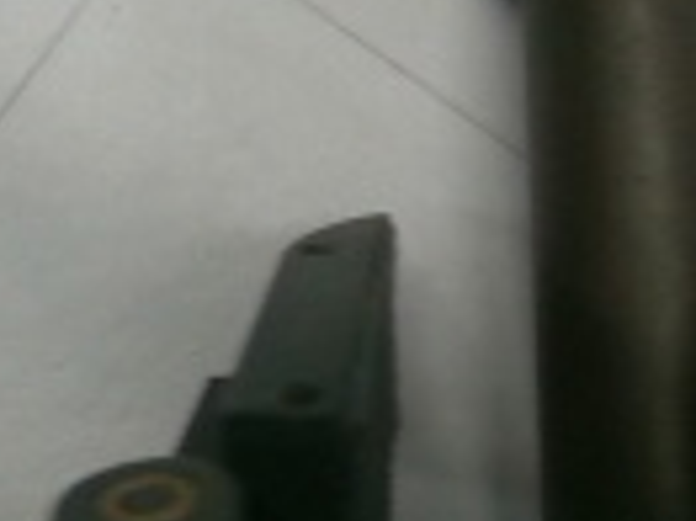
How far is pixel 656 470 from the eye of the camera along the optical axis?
0.080m

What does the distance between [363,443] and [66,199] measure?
0.178 ft

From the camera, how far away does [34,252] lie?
11.7 centimetres

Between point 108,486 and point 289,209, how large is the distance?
0.157 feet

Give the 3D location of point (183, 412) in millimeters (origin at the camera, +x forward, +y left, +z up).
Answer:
(114, 16, -15)

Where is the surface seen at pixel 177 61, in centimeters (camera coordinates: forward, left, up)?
(11.6, 1.6, 2.0)

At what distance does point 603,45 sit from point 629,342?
0.028 m

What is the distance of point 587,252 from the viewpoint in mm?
84

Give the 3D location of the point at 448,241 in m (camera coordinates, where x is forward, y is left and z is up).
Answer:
(0.112, -0.010, 0.002)

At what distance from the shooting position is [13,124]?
4.63 inches

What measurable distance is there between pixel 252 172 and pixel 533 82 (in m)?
0.030

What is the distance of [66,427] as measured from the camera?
0.381ft

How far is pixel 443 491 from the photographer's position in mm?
111

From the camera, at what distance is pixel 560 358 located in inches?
3.30

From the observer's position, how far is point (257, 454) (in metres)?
0.070

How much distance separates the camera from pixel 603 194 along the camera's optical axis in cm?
8.5

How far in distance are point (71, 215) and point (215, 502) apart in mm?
55
